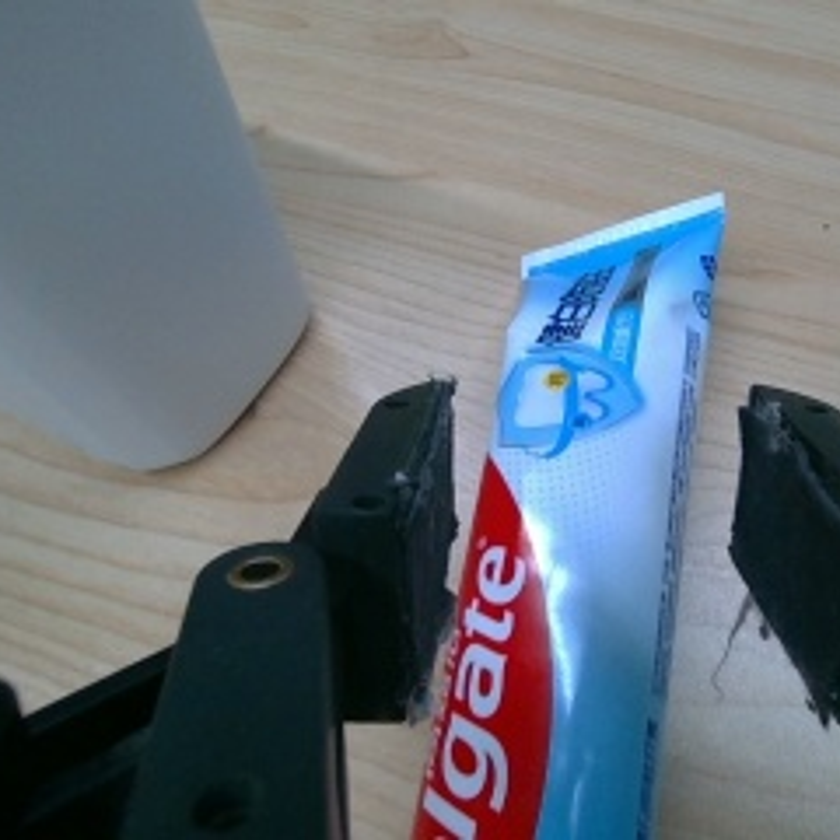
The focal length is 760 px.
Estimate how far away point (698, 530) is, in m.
0.175
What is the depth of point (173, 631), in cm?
16.7
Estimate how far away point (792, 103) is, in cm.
25.3
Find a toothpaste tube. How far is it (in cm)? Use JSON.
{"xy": [544, 761], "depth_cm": 11.9}
